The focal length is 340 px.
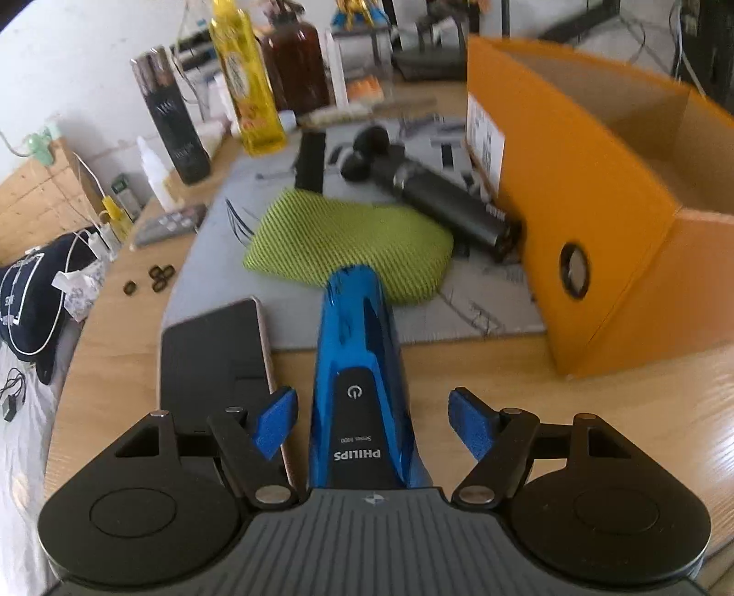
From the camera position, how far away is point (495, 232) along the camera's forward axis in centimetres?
19.0

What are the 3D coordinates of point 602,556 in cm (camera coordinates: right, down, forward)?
(4.0, 4.4, 3.9)

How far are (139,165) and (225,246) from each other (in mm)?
746

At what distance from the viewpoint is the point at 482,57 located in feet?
0.640

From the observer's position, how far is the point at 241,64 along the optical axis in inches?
9.70

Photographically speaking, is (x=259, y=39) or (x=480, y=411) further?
(x=259, y=39)

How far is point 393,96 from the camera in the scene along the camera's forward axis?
402mm

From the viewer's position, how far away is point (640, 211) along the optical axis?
87 mm

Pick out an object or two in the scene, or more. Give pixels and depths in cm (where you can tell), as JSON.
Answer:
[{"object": "green mesh pouch", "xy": [349, 243]}, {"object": "small remote", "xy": [172, 223], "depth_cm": 28.6}, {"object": "glossy blue electric shaver", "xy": [363, 367], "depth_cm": 12.3}, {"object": "open orange cardboard box", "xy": [574, 193], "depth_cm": 12.9}, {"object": "black phone", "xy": [216, 362], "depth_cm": 18.1}]

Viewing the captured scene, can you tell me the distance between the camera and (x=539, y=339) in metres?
0.185

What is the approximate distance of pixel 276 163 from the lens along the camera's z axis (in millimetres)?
322

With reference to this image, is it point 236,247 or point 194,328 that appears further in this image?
point 236,247

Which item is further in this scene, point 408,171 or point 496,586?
point 408,171

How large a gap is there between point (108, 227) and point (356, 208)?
2.525 ft

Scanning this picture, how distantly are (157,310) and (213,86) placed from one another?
379 mm

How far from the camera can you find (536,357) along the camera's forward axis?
17.9 centimetres

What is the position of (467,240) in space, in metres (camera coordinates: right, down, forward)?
(0.057, -0.047, 0.210)

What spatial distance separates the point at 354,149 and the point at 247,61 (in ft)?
0.501
